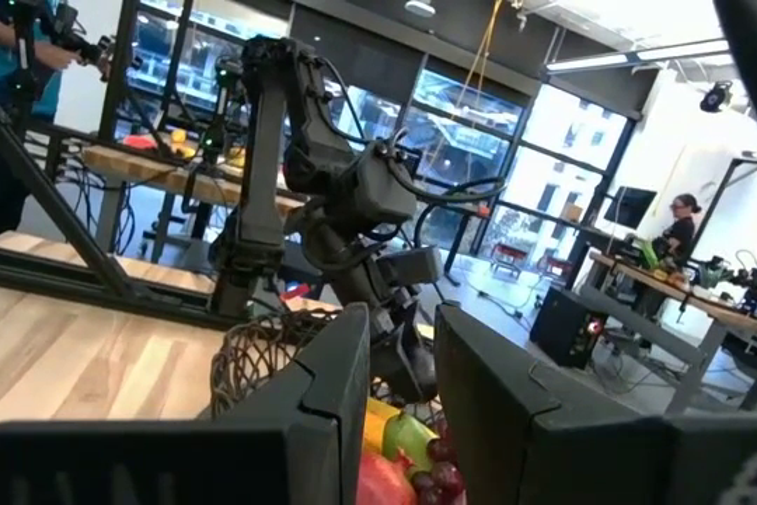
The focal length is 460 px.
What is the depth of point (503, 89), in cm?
456.2
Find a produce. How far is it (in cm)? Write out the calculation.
Location: (408, 435)
Edge pixels: (386, 428), (427, 454)
Span in the image = √((427 − 386)² + (454 − 428)²) = 49 px
Real span ≈ 3.9 cm
Depth = focal length × real span ÷ span in the image = 460 × 3.9 ÷ 49 = 36.6 cm
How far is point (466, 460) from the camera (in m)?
0.082
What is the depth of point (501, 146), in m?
4.714
